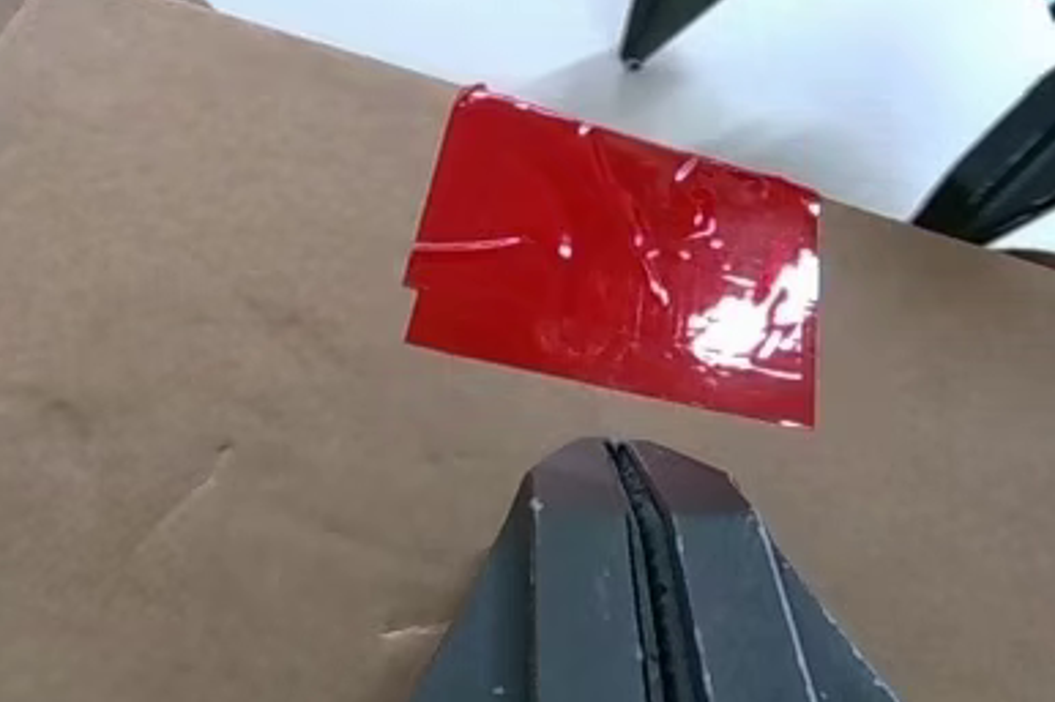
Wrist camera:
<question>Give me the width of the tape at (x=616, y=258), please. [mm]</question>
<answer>50 millimeters.</answer>
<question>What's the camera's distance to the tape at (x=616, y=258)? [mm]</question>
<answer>130 millimeters.</answer>
